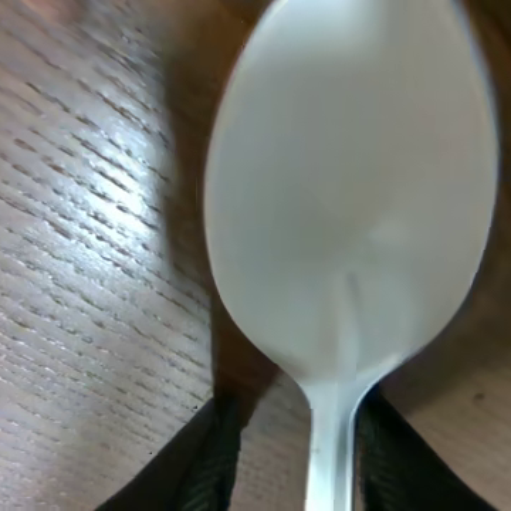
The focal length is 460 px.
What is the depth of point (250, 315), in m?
0.08
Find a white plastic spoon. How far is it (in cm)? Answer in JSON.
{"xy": [352, 213], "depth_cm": 6.9}
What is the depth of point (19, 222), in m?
0.07
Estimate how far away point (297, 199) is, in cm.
6.8
